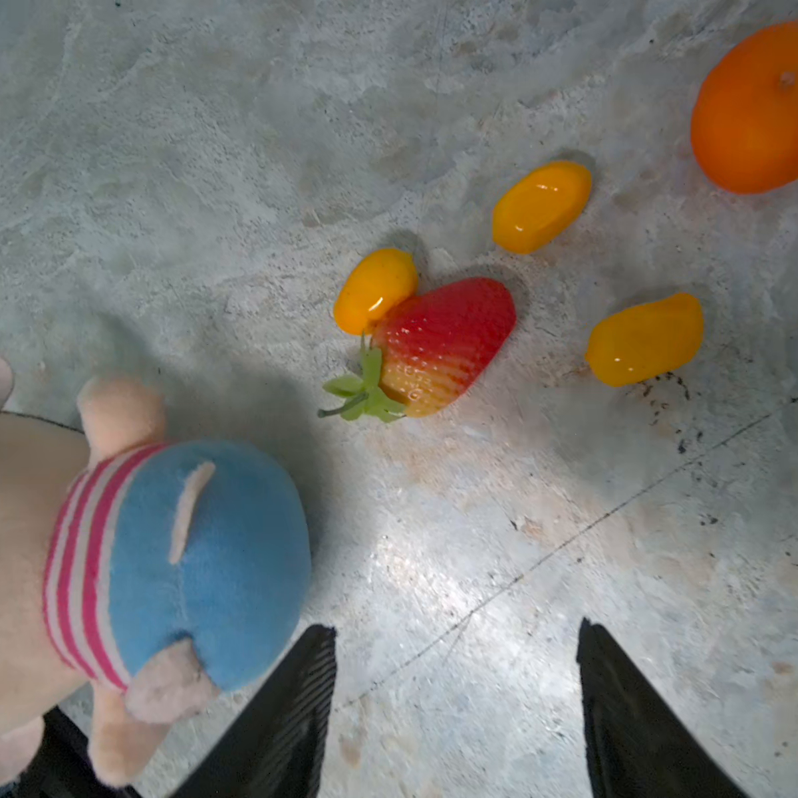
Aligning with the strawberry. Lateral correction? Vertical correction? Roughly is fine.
left by 3 mm and up by 35 mm

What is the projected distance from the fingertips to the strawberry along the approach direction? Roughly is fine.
approx. 85 mm

